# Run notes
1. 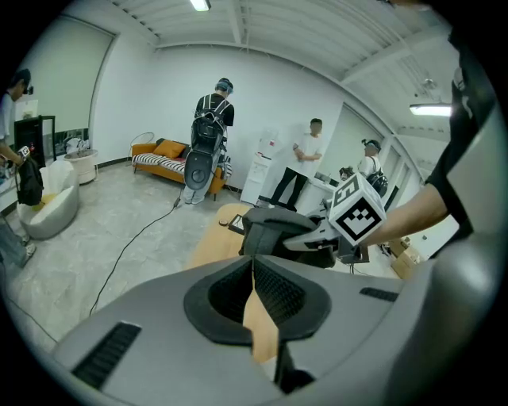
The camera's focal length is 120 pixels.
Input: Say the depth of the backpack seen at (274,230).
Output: Roughly 0.8 feet.
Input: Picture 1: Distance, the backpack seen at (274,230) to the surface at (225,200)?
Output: 5.6 feet or so.
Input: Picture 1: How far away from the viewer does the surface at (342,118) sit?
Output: 5.7 feet or so.
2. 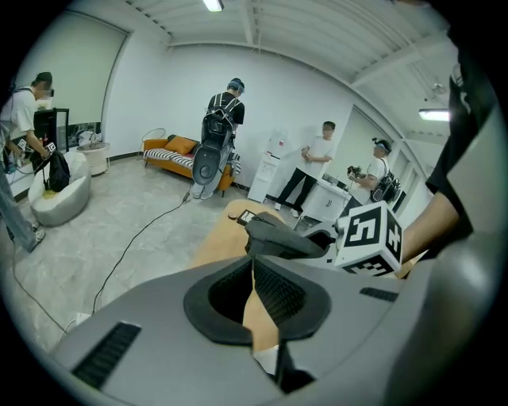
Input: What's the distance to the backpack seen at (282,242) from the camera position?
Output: I'd estimate 0.7 feet.
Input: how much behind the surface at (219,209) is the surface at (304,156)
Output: I'd say 0.8 feet.
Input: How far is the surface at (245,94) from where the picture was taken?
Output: Roughly 5.4 feet from the viewpoint.
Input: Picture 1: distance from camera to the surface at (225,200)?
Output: I'd estimate 6.2 feet.
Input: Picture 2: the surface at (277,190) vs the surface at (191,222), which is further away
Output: I think the surface at (277,190).
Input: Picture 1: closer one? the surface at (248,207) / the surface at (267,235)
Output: The surface at (267,235) is the nearer one.
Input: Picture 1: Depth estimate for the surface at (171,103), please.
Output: Around 5.2 feet.
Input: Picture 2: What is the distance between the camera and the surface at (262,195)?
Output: I'd estimate 6.7 feet.
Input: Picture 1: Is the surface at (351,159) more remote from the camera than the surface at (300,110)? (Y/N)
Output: Y
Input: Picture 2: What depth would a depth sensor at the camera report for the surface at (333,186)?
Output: Roughly 6.4 feet from the viewpoint.
